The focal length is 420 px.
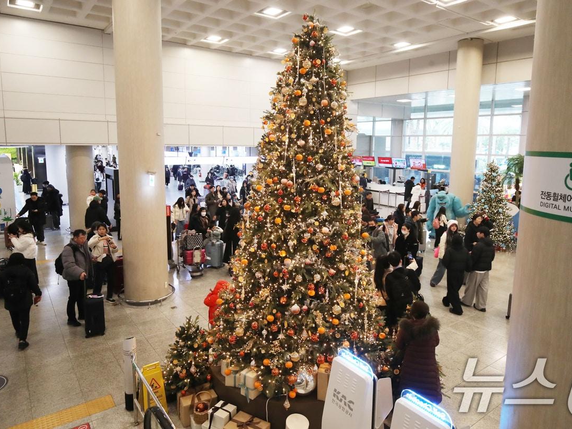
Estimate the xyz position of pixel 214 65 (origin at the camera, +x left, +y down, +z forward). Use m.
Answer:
(2.41, -4.98, 14.09)

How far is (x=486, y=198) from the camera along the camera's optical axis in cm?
1200

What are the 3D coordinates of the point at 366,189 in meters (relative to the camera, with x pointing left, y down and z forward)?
(-3.81, -1.19, 19.61)

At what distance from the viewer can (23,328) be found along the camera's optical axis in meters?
6.13

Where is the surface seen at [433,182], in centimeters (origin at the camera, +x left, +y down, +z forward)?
(-701, -149, 1972)

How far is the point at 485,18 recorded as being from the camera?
10.7m

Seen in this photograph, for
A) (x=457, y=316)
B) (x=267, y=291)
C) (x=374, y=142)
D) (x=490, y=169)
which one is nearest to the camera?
(x=267, y=291)

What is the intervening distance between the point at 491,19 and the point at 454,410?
1011cm

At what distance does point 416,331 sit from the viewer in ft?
12.8

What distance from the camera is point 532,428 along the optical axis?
2242 millimetres

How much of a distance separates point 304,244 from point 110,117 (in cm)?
1017

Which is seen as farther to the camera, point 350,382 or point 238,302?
point 238,302

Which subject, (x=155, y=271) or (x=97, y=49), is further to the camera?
(x=97, y=49)

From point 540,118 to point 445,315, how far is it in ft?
19.5

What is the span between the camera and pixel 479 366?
18.5ft

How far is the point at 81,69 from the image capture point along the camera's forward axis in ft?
38.9

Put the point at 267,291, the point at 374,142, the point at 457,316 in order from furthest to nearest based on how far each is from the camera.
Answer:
the point at 374,142, the point at 457,316, the point at 267,291

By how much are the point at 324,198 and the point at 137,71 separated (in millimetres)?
4963

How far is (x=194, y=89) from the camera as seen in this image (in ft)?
44.9

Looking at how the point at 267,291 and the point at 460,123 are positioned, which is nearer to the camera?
the point at 267,291

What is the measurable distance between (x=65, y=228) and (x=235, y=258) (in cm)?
1168

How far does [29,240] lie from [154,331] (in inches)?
99.9

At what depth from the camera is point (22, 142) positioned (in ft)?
36.4
